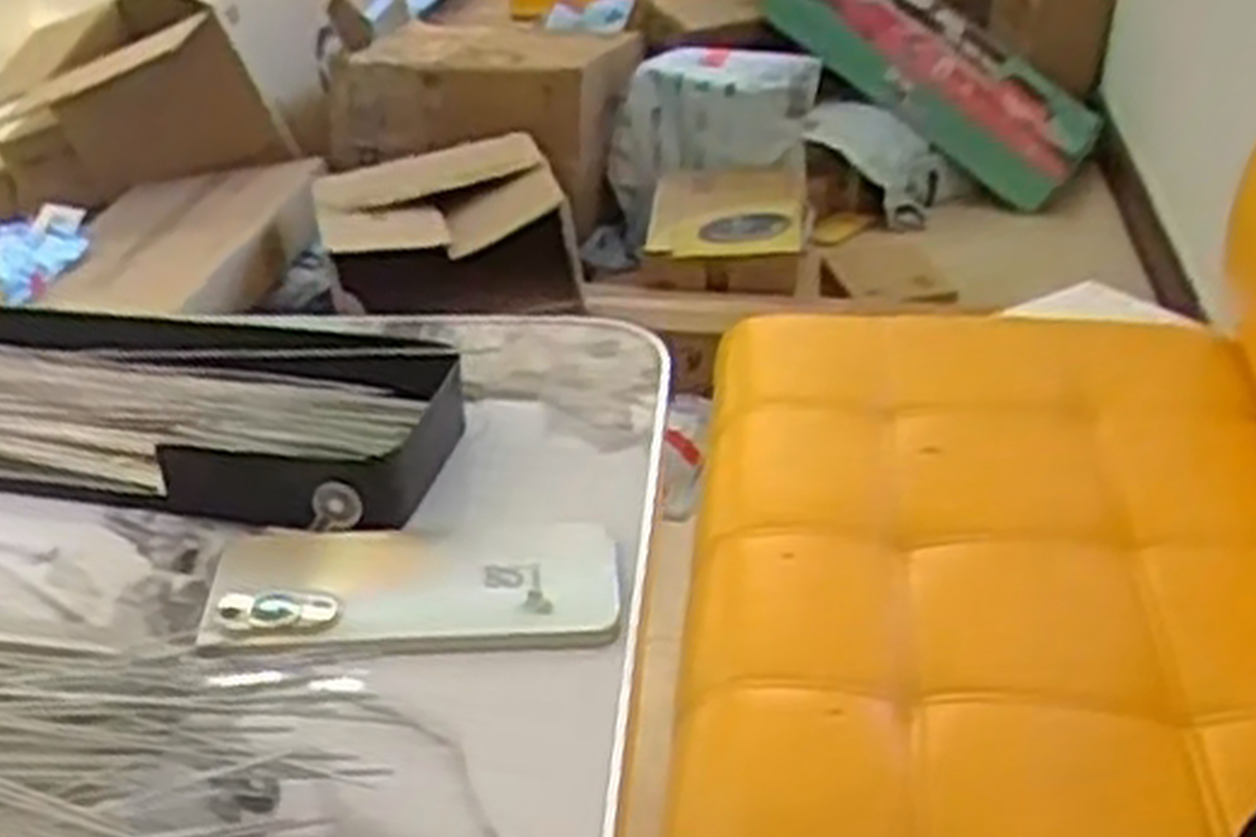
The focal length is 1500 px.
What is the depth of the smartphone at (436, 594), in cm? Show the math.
Opposite edges: (207, 596), (620, 583)
Actual span across the line of sight ≈ 16.1 cm
Span in the image = √((620 − 207)² + (596 − 583)²) = 413 px
Distance = focal length × actual span / span in the image = 1500 × 16.1 / 413 = 58.5 cm
